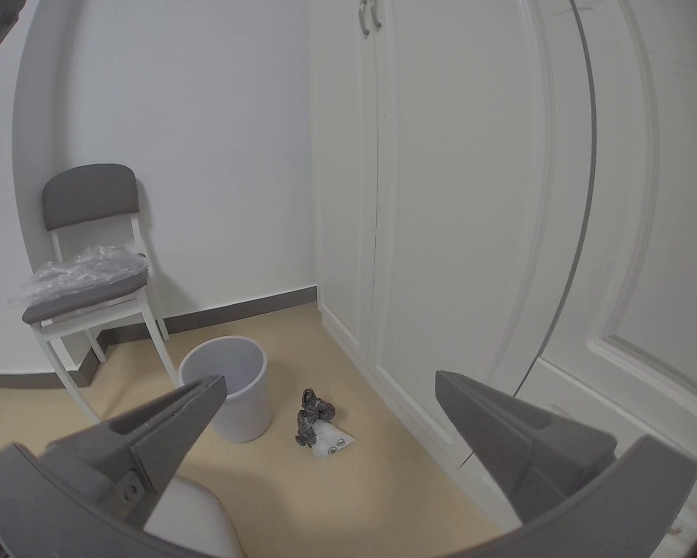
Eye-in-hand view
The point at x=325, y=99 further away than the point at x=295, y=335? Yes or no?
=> no
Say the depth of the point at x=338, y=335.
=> 910 millimeters
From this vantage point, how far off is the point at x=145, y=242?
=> 719 millimeters
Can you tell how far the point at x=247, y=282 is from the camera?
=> 1026 millimeters
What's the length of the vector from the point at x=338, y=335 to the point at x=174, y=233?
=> 806 millimeters
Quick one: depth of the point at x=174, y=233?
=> 775 millimeters
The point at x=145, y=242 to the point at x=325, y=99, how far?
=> 888 millimeters
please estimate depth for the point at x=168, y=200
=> 715 millimeters
